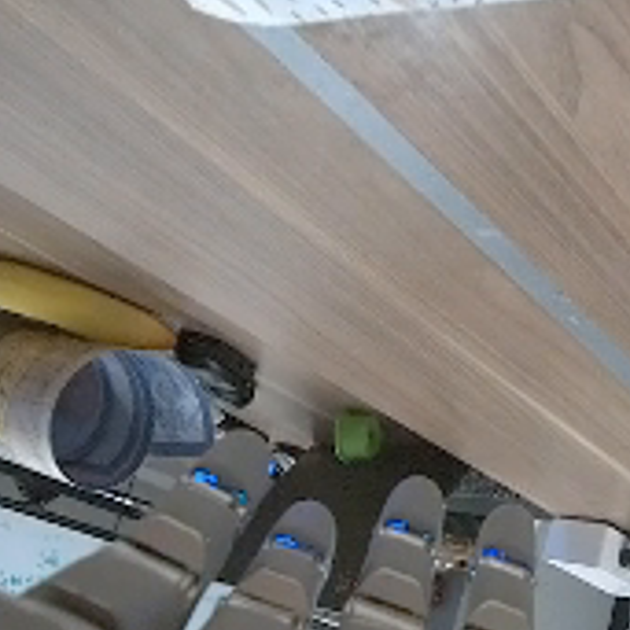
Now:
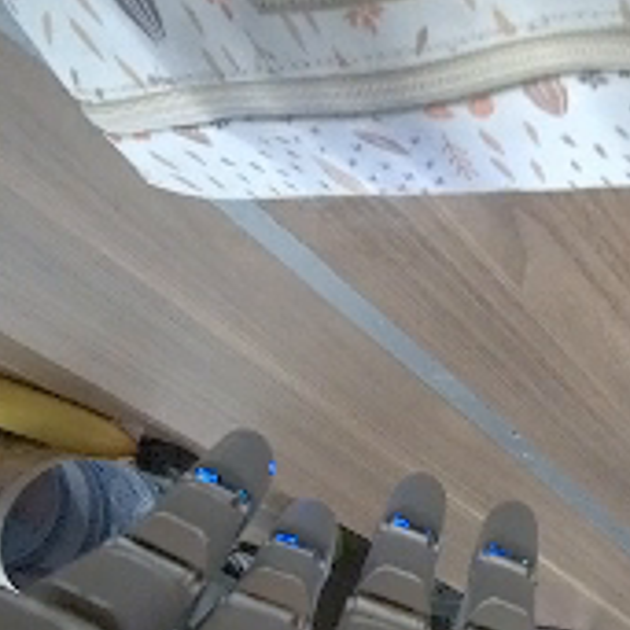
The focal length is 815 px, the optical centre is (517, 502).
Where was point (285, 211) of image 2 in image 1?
[330, 41]
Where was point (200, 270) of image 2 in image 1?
[241, 121]
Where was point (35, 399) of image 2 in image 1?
[75, 292]
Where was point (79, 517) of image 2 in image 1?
[122, 411]
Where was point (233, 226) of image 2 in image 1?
[276, 64]
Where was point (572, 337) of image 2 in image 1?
[626, 175]
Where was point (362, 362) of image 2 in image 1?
[406, 221]
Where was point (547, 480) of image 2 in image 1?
[591, 348]
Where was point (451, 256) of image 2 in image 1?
[501, 85]
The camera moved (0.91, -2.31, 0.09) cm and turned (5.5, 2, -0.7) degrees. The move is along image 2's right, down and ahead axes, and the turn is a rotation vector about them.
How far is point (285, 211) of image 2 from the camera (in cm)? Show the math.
Same point in image 1: (330, 41)
Lens distortion: small, but non-square pixels can throw off triangulation
Estimated depth: about 27.8 cm
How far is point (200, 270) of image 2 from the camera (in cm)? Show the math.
Same point in image 1: (241, 121)
Lens distortion: small, but non-square pixels can throw off triangulation
Estimated depth: about 33.4 cm
